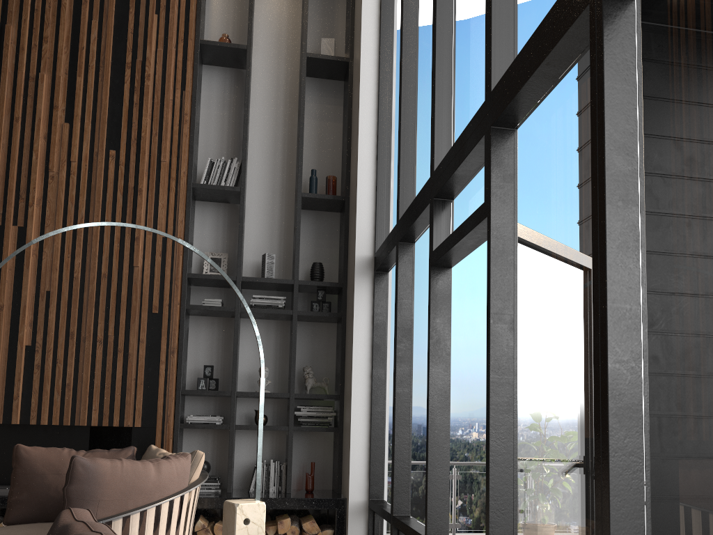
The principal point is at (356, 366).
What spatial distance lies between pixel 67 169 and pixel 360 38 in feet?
9.11

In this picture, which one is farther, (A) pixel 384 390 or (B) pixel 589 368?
(A) pixel 384 390

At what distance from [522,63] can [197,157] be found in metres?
4.12

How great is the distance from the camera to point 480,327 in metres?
25.0

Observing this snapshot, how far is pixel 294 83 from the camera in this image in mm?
6010

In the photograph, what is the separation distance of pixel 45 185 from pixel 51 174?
0.10m

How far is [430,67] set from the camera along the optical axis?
4043mm

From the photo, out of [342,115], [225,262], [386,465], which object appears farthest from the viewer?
[342,115]

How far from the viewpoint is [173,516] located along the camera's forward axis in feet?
10.7

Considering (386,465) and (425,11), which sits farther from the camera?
(386,465)

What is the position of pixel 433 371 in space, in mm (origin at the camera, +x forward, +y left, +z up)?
(3411, -431, -27)

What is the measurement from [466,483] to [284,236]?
2943mm

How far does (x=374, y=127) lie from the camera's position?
530 centimetres

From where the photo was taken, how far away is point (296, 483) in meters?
5.66

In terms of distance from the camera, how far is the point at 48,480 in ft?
12.6

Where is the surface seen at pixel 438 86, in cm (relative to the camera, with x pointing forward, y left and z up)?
(353, -47, 162)

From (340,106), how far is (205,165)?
1475 mm

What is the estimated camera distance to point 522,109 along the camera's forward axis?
2.47 m

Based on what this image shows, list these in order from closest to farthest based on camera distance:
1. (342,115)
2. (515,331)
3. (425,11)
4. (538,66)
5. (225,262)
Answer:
(538,66), (515,331), (425,11), (225,262), (342,115)

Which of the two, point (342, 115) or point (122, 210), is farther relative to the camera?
point (342, 115)

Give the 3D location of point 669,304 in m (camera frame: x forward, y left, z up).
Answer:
(1.59, -0.82, 0.16)

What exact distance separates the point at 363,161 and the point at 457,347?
20.5 metres

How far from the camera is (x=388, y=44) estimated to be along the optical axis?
5353 mm
